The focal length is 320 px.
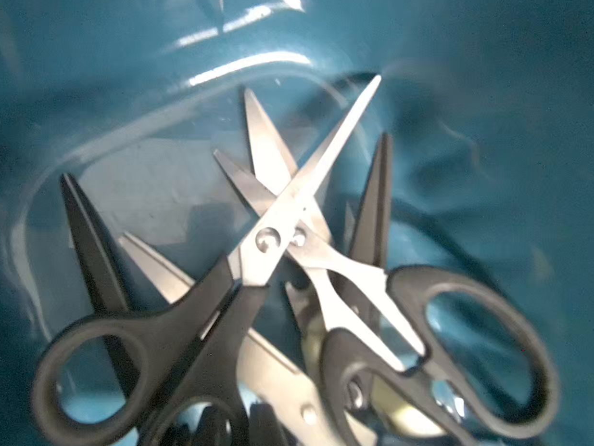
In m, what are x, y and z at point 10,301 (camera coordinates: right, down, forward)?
(-0.090, 0.023, 0.086)

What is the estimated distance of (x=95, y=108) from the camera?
0.308 ft

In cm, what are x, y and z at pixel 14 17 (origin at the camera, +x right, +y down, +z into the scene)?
(-6.2, -4.3, 6.2)

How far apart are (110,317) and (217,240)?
0.040 meters

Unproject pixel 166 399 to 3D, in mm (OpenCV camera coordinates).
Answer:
(-38, 48, 87)

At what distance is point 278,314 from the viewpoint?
0.113 meters

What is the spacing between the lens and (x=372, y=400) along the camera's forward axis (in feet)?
0.345

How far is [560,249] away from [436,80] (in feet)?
0.169

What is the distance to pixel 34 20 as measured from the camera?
65 mm

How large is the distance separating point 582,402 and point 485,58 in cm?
8.9

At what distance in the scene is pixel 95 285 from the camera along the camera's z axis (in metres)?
0.093

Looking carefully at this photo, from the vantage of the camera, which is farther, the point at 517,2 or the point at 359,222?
the point at 359,222

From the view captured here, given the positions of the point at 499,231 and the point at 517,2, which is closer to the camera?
the point at 517,2

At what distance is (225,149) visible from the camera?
108 millimetres

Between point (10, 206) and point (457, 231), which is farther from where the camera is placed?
point (457, 231)

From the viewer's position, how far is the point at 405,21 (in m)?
0.098

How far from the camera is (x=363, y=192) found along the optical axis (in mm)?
114

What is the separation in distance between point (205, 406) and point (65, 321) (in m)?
0.055

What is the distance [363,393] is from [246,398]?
0.036m

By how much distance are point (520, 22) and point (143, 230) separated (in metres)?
0.109

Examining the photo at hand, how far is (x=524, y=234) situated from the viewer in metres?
0.100
